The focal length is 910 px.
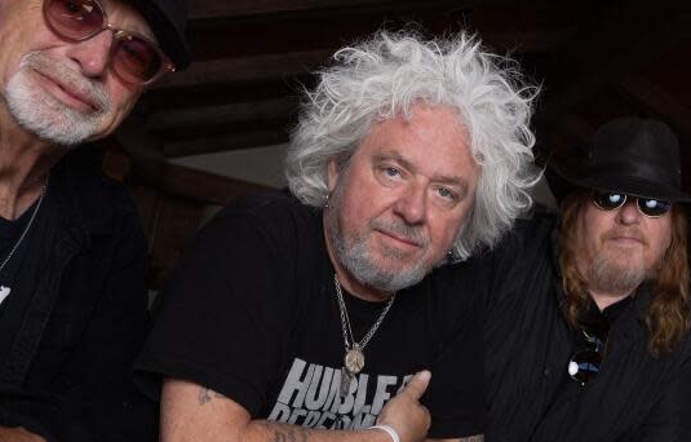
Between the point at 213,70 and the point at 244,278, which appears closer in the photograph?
the point at 244,278

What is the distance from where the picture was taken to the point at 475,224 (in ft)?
7.31

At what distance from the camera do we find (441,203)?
1.97 metres

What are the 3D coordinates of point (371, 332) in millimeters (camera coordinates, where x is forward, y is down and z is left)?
(1959, 240, -55)

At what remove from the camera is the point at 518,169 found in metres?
2.20

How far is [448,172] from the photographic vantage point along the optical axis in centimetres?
195

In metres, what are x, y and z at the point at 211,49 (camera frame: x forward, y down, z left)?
(5.82, -1.09, 0.86)

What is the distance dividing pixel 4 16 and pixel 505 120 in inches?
43.2

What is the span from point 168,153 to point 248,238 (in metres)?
7.29

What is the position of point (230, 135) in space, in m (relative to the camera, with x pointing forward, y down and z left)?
(9.08, -0.85, 1.15)

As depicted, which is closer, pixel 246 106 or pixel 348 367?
pixel 348 367

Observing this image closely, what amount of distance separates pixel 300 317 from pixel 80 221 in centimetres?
49

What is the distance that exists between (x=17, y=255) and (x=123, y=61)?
0.45m

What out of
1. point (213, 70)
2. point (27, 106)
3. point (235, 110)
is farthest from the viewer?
point (235, 110)

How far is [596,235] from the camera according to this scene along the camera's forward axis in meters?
2.62

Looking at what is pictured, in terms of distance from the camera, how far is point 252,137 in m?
9.31

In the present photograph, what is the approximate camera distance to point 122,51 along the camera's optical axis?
169 centimetres

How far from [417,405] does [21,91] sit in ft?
3.27

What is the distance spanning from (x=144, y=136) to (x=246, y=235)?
19.5ft

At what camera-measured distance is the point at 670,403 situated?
8.39 ft

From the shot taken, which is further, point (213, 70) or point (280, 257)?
point (213, 70)

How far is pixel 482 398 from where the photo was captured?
208 centimetres

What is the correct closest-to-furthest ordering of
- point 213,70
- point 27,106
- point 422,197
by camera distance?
point 27,106
point 422,197
point 213,70
